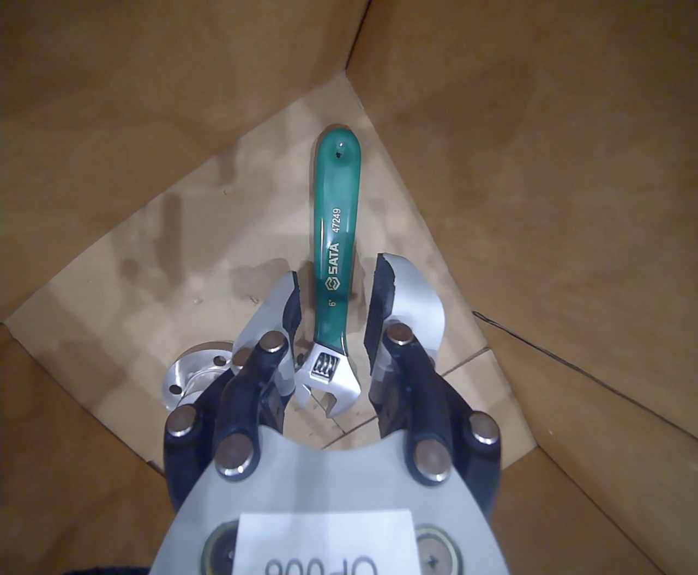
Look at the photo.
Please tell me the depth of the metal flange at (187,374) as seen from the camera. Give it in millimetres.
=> around 147 mm
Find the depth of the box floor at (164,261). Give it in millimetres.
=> around 132 mm
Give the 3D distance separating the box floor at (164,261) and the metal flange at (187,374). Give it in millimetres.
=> around 65 mm
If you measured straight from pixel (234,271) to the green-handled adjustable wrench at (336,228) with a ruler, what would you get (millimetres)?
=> around 57 mm
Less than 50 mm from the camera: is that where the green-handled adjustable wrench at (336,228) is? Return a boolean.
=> false
